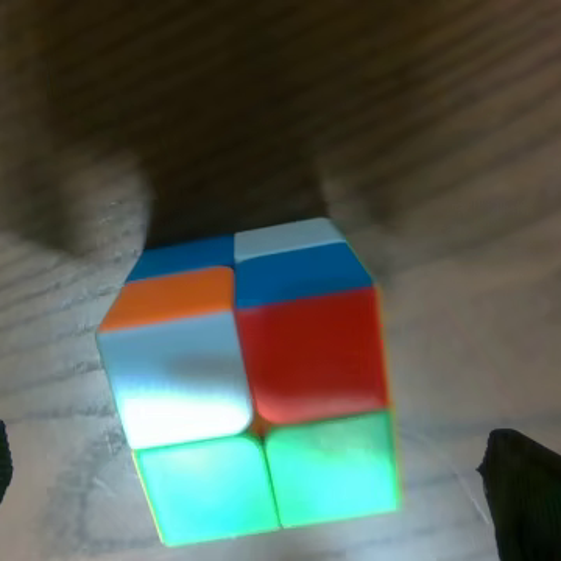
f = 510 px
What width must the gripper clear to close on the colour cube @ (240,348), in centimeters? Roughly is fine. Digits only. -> 5
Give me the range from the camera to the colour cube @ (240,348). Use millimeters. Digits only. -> 87
